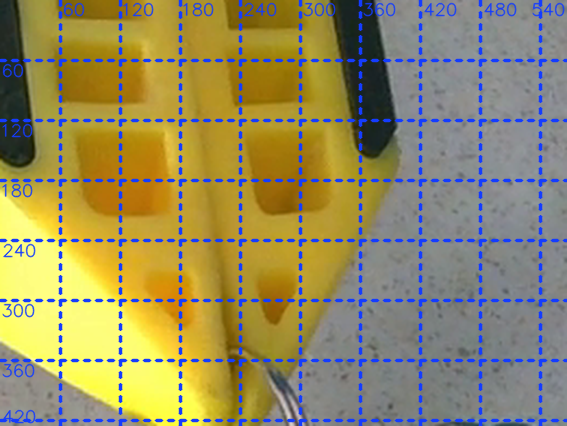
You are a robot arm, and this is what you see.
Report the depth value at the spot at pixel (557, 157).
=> 43.9 cm or so.
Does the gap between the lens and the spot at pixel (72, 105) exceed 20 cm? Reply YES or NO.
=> NO
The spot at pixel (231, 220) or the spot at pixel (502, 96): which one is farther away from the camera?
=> It's the spot at pixel (502, 96).
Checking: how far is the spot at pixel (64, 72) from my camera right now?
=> Its depth is about 9.8 cm.
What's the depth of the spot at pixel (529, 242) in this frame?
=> The camera is 40.6 cm from the spot at pixel (529, 242).
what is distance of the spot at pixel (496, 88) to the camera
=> Maybe 45.7 cm.
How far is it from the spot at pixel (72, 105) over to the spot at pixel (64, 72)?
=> Estimated: 0.6 cm.
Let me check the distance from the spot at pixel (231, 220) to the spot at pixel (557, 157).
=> Estimated: 36.9 cm.
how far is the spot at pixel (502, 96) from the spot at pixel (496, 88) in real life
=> I'd say 0.6 cm.
